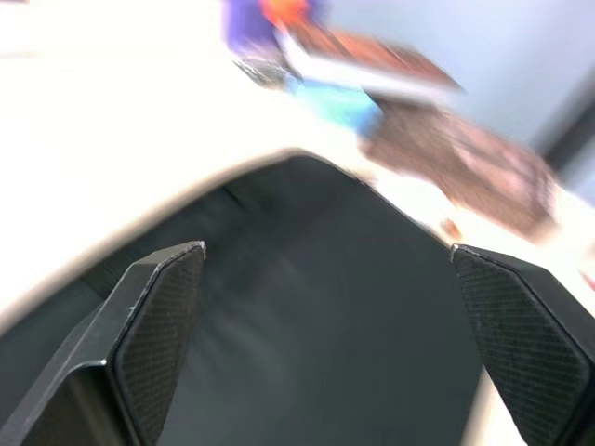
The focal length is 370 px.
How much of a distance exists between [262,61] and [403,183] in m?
0.321

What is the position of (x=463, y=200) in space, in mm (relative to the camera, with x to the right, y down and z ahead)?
(218, -27, 475)

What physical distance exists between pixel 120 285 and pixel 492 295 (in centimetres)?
8.1

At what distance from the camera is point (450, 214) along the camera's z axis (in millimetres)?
445

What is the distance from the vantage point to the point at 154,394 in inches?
2.72

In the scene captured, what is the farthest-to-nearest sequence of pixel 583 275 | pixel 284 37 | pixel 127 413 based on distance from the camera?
pixel 284 37
pixel 583 275
pixel 127 413

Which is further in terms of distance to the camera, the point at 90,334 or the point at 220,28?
the point at 220,28

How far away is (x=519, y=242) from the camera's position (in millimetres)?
441

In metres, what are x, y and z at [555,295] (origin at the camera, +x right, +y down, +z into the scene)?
(0.050, 0.014, 0.069)

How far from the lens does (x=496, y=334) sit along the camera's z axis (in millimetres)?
82

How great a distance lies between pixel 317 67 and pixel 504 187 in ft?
1.040

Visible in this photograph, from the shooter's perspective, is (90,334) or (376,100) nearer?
(90,334)

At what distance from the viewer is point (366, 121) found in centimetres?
55.5

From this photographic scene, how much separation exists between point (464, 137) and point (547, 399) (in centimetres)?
53.8

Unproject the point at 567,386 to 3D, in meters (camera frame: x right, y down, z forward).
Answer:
(0.046, 0.028, 0.061)

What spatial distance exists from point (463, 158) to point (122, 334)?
20.24 inches

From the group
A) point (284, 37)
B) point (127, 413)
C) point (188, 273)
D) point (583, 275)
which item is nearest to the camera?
point (127, 413)

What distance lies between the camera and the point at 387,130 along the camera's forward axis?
1.685ft

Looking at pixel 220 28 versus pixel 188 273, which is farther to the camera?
pixel 220 28

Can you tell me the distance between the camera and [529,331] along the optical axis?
6.9 cm

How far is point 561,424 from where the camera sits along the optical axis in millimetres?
63

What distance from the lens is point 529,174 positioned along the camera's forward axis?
51.1cm
